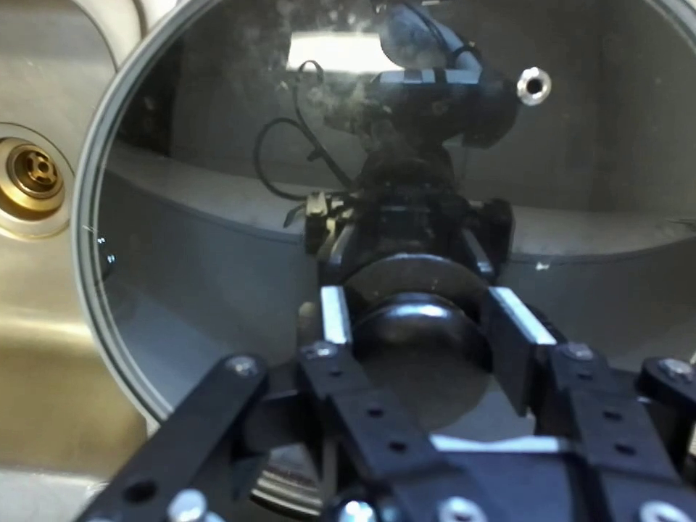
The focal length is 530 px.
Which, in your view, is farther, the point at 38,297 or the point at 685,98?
the point at 38,297

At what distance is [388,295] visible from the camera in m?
0.167

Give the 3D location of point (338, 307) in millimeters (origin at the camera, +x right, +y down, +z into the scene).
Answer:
(-3, 13, 150)

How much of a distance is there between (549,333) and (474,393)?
0.032m

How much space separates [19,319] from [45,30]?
32.0 centimetres

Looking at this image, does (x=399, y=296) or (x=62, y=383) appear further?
(x=62, y=383)

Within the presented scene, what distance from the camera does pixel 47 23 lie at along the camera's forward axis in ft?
1.432

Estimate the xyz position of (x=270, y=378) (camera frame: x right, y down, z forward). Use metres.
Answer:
(-0.017, 0.026, 0.118)

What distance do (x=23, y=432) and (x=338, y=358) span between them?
0.493m

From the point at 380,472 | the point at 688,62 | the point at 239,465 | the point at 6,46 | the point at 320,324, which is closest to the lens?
the point at 380,472

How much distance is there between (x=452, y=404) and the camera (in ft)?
0.533

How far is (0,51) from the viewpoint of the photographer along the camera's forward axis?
1.485 ft

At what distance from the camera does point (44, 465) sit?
460mm

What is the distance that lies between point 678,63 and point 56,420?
21.64 inches

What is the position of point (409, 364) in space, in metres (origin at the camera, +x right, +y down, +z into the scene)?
(0.018, 0.030, 0.158)

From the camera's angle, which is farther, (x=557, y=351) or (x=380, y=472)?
(x=557, y=351)

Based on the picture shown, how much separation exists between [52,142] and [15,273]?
0.165m

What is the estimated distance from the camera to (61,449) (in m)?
0.476

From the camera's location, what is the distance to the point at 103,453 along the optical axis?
478mm

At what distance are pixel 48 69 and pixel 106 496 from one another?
0.490m

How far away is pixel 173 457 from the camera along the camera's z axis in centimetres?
8.9

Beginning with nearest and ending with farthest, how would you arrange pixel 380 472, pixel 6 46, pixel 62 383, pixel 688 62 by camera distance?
1. pixel 380 472
2. pixel 688 62
3. pixel 6 46
4. pixel 62 383

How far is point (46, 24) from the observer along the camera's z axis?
0.438 m
